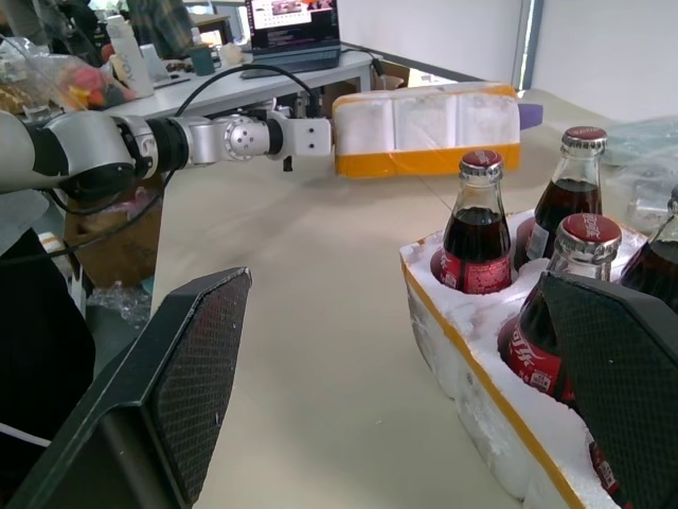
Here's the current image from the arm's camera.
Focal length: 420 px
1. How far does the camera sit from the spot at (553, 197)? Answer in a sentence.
The spot at (553, 197) sits 30 cm from the camera.
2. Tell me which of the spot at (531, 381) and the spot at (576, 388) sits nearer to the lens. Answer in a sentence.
Of the spot at (531, 381) and the spot at (576, 388), the one in front from the camera's view is the spot at (576, 388).
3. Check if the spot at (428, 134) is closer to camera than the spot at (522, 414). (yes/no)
No
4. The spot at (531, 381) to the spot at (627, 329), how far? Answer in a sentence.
The real-world distance between the spot at (531, 381) and the spot at (627, 329) is approximately 19 cm.
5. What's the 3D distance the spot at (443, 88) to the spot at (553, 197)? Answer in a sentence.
A straight line from the spot at (443, 88) to the spot at (553, 197) would be 34 cm long.
